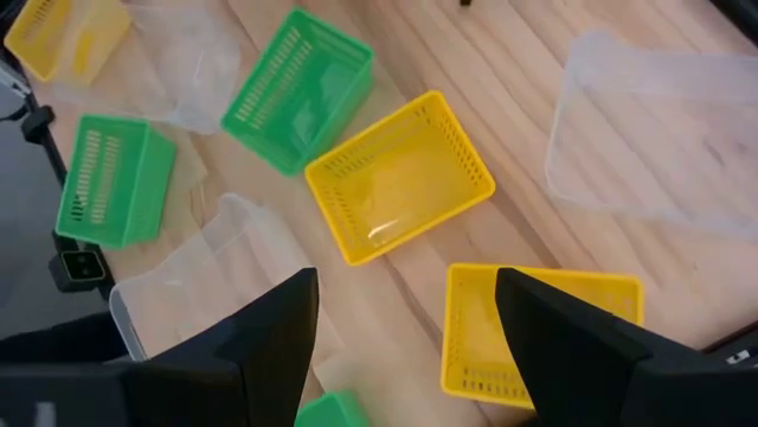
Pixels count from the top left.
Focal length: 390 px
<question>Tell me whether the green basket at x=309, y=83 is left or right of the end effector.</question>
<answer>Left</answer>
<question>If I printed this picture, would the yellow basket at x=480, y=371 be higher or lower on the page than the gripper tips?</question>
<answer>Lower</answer>
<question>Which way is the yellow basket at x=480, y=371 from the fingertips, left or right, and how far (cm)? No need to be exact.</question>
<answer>Right by 9 cm</answer>
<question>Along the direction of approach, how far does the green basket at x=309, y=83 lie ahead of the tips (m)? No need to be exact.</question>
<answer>Approx. 0.39 m</answer>
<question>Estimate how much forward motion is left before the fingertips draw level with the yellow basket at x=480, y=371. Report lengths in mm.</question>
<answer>Approx. 195 mm</answer>
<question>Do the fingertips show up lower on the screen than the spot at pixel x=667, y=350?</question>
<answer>No</answer>
